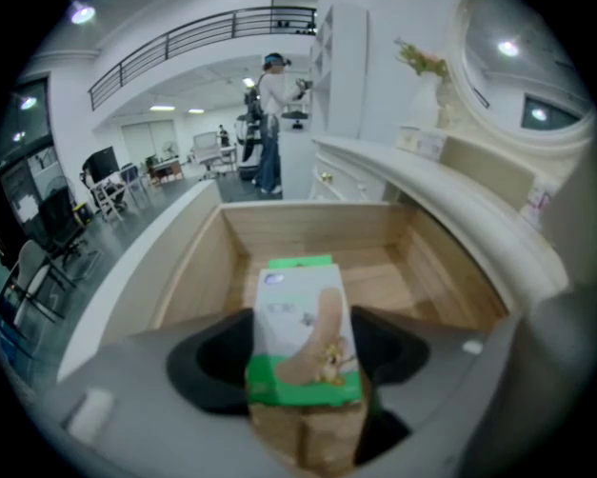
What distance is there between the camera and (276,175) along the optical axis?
5.765 ft

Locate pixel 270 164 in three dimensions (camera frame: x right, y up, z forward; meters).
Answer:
(-0.332, 0.896, 1.588)

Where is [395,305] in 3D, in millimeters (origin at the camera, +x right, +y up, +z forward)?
(115, -79, 142)

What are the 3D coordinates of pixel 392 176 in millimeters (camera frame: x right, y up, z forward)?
(110, 73, 142)

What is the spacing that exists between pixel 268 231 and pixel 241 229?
3.3 cm

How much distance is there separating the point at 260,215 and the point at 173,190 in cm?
331.3

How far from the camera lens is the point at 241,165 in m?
2.091

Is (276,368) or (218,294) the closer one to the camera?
(276,368)

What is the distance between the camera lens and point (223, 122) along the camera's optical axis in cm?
362.8

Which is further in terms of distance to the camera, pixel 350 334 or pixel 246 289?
pixel 246 289

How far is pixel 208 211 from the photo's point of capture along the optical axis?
133mm

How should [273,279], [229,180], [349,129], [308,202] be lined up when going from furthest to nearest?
[229,180] → [349,129] → [308,202] → [273,279]

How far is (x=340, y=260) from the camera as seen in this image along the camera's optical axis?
0.192 m

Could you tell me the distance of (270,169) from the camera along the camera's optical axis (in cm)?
162.5

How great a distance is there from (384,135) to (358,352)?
39.46 inches

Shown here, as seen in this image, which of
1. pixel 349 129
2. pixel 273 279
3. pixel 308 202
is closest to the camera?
pixel 273 279

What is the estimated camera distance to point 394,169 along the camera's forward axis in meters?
0.136

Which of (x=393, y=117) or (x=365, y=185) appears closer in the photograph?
(x=365, y=185)

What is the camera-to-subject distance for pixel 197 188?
12.7cm

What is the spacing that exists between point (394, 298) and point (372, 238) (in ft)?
0.284

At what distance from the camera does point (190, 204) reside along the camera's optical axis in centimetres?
10.3

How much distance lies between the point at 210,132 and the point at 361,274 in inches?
116.81

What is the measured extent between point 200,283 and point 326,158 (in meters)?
0.385
